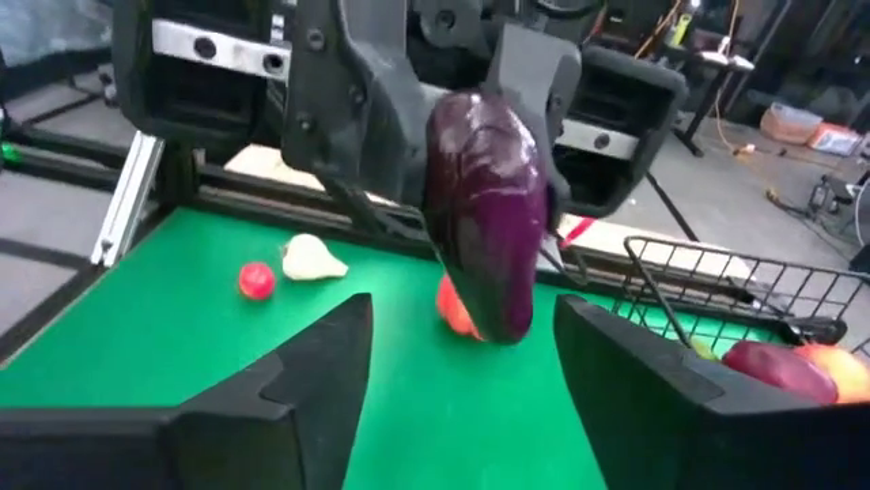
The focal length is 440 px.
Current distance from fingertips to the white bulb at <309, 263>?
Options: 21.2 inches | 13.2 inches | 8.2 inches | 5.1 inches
13.2 inches
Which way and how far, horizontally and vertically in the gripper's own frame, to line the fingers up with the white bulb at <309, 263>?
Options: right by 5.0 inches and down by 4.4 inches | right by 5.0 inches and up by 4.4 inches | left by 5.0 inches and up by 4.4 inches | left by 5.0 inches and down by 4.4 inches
left by 5.0 inches and down by 4.4 inches
